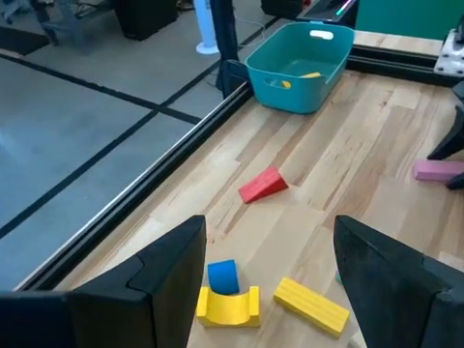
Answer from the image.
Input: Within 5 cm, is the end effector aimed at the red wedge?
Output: no
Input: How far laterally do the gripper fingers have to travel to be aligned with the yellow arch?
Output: Approximately 2.8 cm to the left.
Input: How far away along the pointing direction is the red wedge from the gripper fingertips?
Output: 29.7 cm ahead.
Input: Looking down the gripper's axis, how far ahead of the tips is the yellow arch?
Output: Around 15.8 cm forward.
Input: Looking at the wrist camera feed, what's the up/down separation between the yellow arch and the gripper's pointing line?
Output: 17.6 cm down in the wrist view.
